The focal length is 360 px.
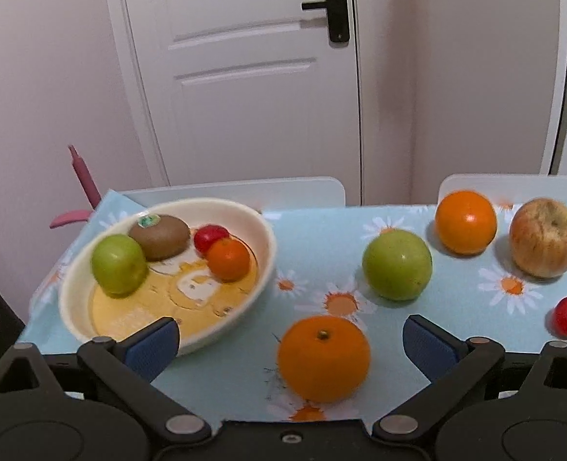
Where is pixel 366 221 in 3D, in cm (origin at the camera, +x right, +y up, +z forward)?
(8.5, 0.9, 36.7)

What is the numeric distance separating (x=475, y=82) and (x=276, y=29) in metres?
0.691

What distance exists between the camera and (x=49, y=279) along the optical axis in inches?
11.29

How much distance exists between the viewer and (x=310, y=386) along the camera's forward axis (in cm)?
19.8

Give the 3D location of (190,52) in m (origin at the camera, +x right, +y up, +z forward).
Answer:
(-0.321, 0.608, 1.107)

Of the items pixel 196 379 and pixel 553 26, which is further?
pixel 553 26

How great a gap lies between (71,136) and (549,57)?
111.6 cm

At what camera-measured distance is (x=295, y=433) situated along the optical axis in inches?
2.34

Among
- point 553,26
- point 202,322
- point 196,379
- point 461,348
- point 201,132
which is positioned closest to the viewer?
point 461,348

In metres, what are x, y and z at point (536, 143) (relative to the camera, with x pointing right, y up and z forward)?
(0.355, 0.125, 0.410)

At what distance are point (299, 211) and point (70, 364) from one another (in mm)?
323

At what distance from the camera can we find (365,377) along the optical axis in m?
0.211

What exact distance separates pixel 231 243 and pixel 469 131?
61.6 cm

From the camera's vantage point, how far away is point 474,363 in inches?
3.09

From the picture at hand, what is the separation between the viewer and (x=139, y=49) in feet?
3.607

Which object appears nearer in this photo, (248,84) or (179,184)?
(248,84)

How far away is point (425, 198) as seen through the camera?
1.138 m

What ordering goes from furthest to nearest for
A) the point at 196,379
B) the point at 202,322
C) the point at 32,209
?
1. the point at 32,209
2. the point at 202,322
3. the point at 196,379

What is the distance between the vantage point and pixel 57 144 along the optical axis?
844 mm

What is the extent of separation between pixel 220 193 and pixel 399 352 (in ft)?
0.828

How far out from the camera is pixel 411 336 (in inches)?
5.02

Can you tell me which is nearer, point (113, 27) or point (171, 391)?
point (171, 391)

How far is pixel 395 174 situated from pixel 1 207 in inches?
49.80
